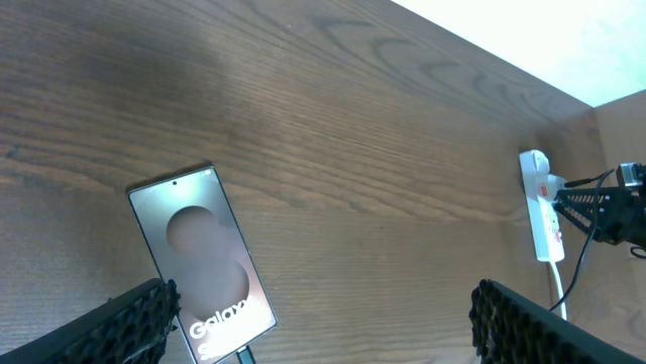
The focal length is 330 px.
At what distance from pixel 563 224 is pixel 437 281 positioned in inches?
16.23

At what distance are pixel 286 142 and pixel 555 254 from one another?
530 millimetres

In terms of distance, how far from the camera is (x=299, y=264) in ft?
1.132

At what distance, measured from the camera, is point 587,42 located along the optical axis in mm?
654

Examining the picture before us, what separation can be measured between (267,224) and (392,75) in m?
0.299

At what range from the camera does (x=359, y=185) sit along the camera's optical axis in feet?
1.347

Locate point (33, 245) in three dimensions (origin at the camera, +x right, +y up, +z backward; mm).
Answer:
(-214, -46, -238)

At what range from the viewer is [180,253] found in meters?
0.280

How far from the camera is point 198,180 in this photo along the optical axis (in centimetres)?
29.8

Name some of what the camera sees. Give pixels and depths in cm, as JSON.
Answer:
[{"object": "flat dark Galaxy phone", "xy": [201, 258], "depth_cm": 28.7}]

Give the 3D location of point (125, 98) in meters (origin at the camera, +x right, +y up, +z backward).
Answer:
(-0.179, 0.075, -0.291)

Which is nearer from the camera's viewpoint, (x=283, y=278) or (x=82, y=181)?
(x=82, y=181)

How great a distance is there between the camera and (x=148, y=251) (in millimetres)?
275

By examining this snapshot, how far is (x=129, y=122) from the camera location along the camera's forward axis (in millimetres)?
289

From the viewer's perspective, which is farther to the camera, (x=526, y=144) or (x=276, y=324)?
(x=526, y=144)

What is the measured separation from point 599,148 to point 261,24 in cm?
94.6

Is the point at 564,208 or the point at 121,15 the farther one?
the point at 564,208

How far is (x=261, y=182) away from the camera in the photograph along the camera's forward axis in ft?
1.126
